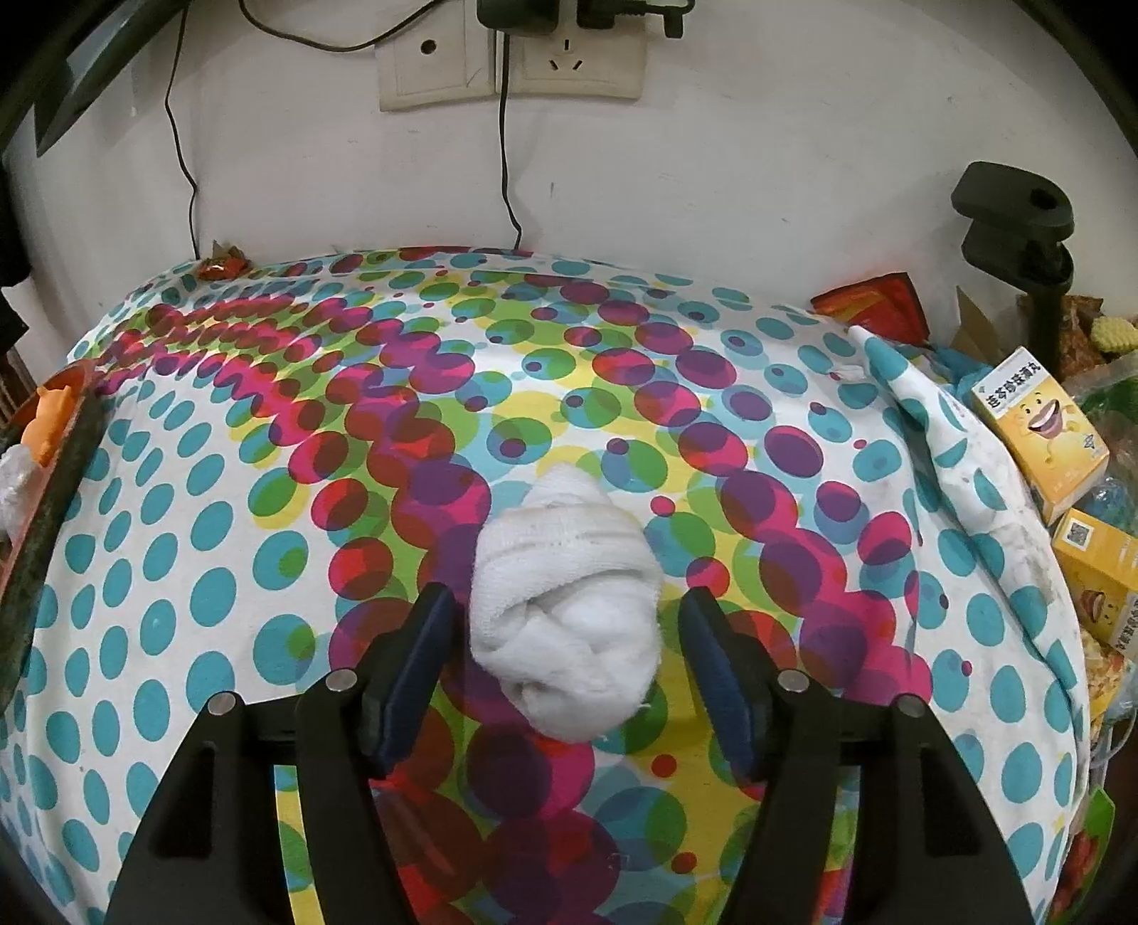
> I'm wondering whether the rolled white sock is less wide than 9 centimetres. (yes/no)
yes
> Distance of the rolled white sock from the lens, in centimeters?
The rolled white sock sits about 9.1 centimetres away.
